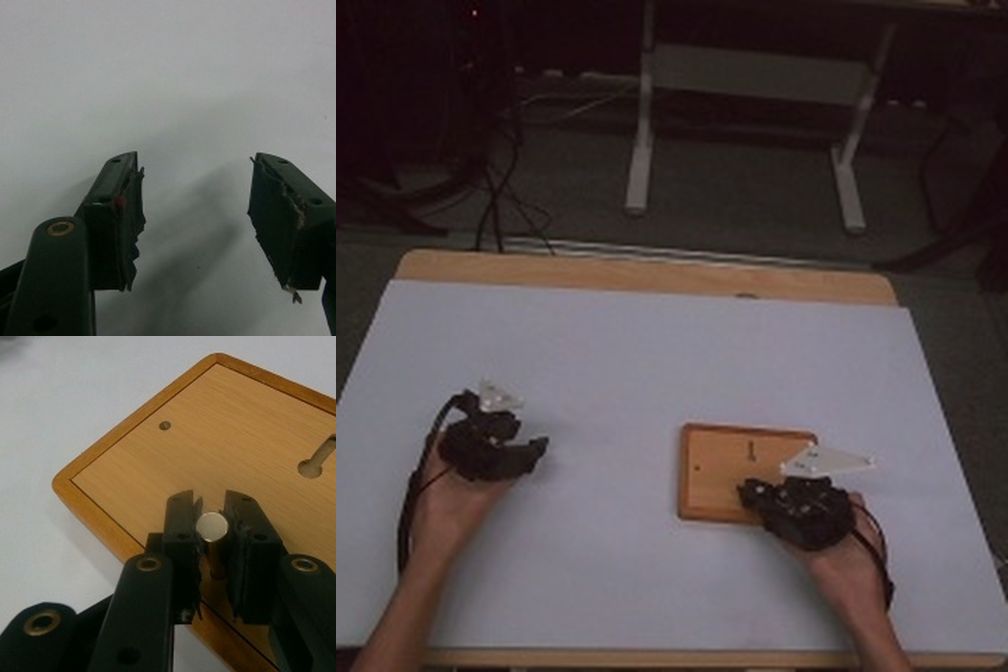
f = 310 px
<question>Say the depth of the point at [307, 387]. Answer in m. No need to be exact. Digits only.</question>
<answer>0.18</answer>
<question>i need the depth for the point at [313, 464]
Answer in m. No need to be exact. Digits only.</question>
<answer>0.14</answer>
<question>Looking at this photo, is the point at [28, 507] or the point at [13, 412] farther from where the picture was taken?</question>
<answer>point at [13, 412]</answer>
<question>The point at [170, 542] — depth (m)? No need to be exact. Digits only.</question>
<answer>0.08</answer>
<question>Work out whether the point at [4, 572] or the point at [7, 354] is the more distant one.</question>
<answer>point at [7, 354]</answer>
<question>Please give distance of the point at [170, 542] from the point at [28, 507]. Answer in m. No need to be exact. Digits only.</question>
<answer>0.11</answer>
